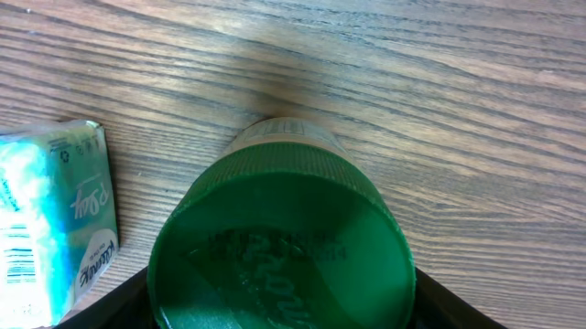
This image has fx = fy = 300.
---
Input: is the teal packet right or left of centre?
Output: Left.
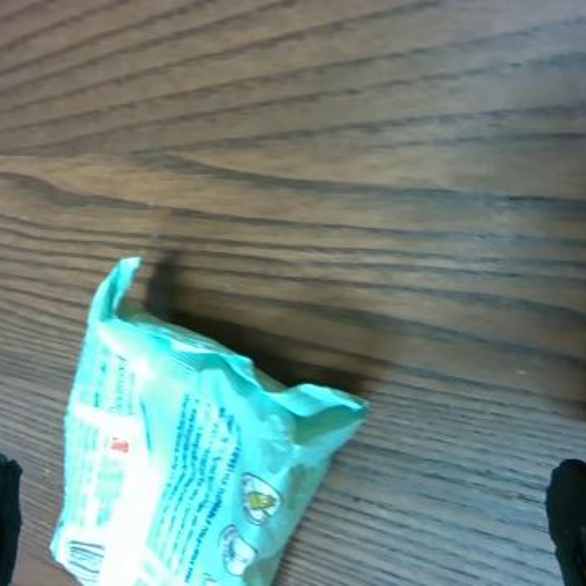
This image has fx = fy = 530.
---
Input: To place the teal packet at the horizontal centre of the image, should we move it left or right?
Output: Right.
